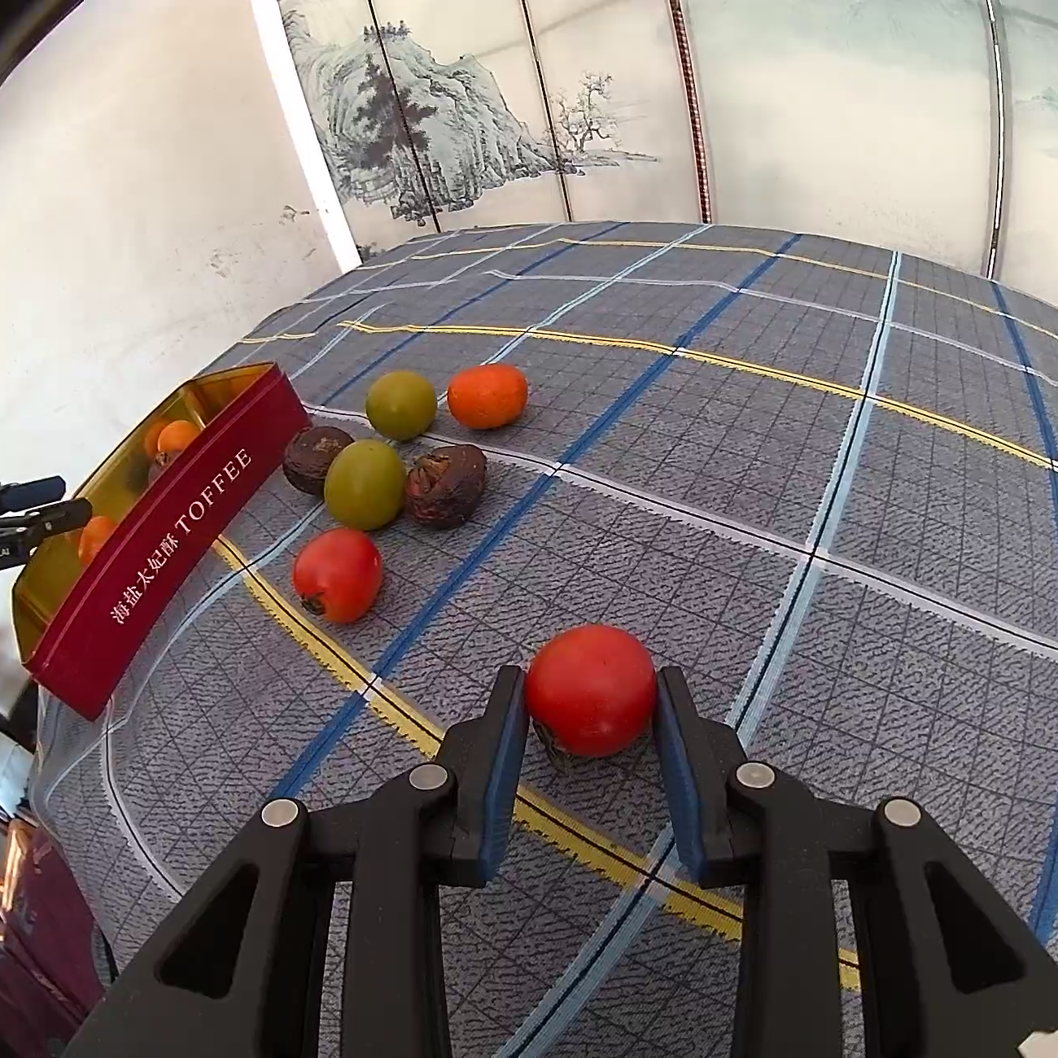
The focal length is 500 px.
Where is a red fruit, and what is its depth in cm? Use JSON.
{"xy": [589, 684], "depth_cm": 10.4}
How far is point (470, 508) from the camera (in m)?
0.19
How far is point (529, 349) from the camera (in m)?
0.28
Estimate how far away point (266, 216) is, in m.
1.21
